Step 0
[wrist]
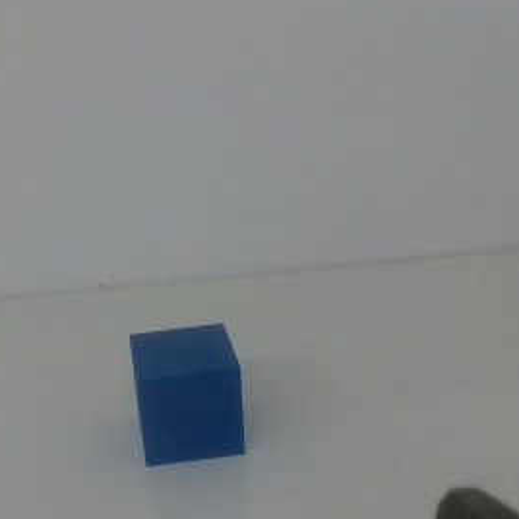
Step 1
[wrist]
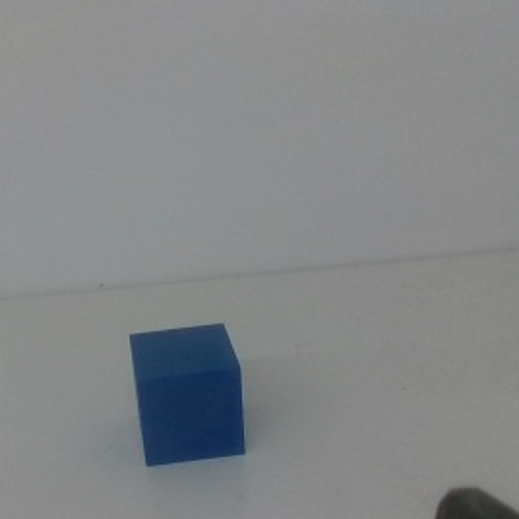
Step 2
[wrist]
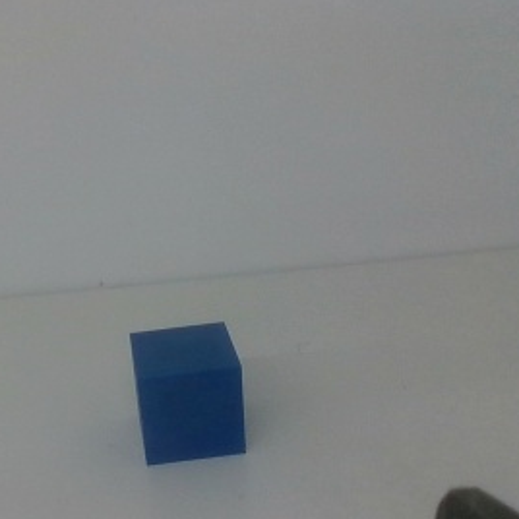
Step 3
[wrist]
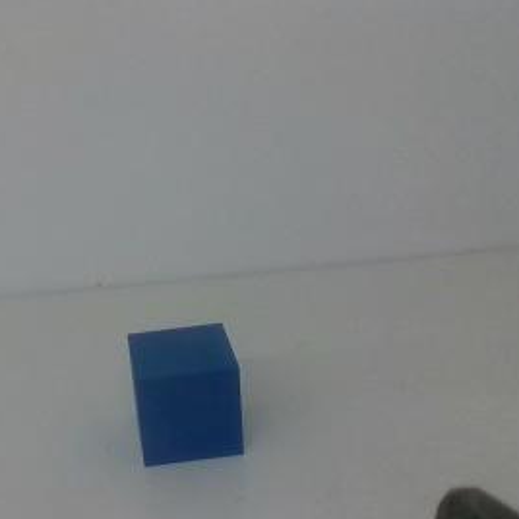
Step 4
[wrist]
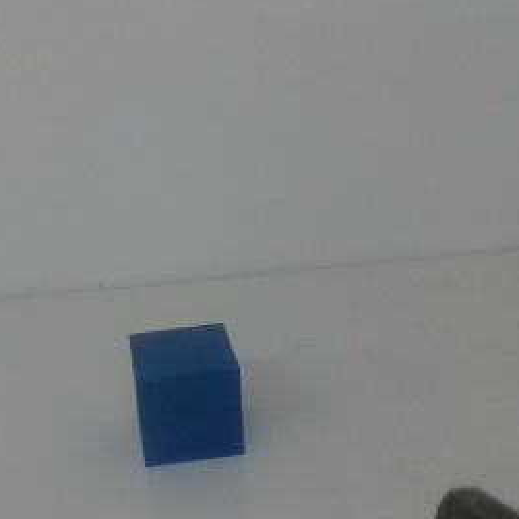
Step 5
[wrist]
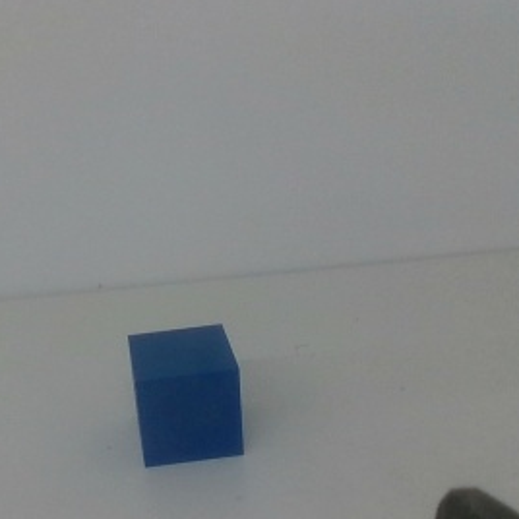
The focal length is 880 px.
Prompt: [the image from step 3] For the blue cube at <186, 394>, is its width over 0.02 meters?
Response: Yes

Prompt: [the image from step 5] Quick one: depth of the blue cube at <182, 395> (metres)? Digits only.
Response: 0.419

